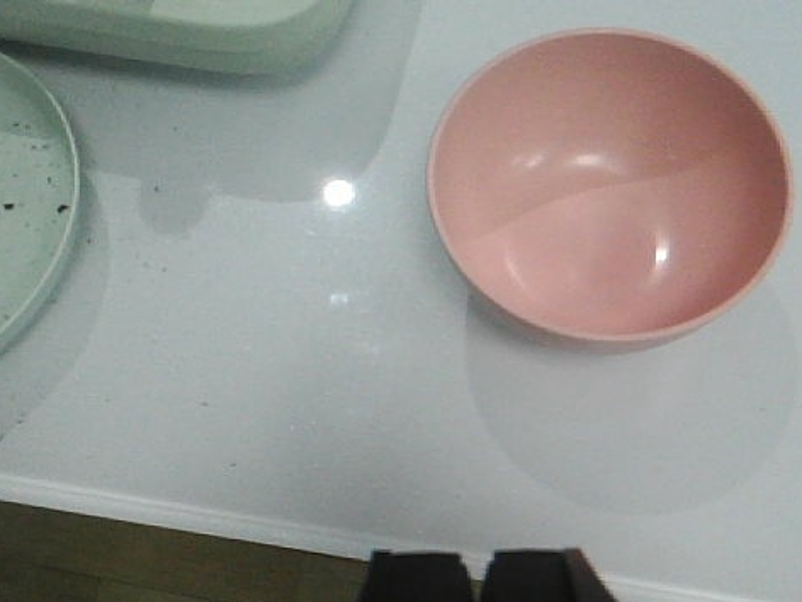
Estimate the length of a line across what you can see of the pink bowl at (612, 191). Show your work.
Physical size ≈ 13.4 cm
Opposite edges: (429, 185), (789, 185)
Apparent size = 789 - 429 = 360 px
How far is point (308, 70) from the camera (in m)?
0.401
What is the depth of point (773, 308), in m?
0.355
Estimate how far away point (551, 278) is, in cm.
35.2
